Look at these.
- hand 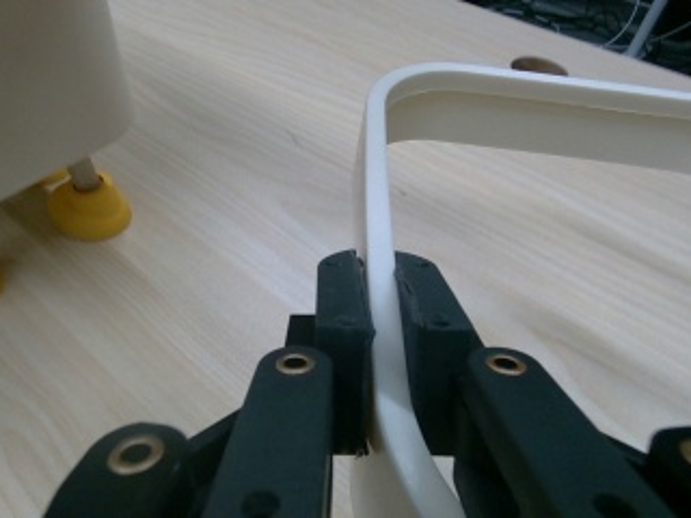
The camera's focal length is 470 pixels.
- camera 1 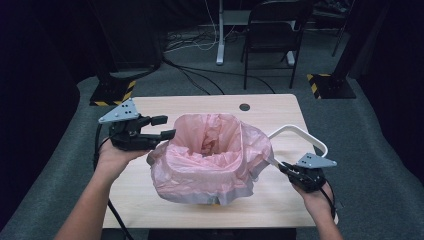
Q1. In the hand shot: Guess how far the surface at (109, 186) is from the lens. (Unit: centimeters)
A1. 25.0

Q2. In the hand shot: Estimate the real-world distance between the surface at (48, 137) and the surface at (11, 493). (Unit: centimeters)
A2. 13.8

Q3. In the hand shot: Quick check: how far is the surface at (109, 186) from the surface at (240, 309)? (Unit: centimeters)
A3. 10.1

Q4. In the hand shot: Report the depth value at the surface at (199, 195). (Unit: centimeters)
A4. 28.6

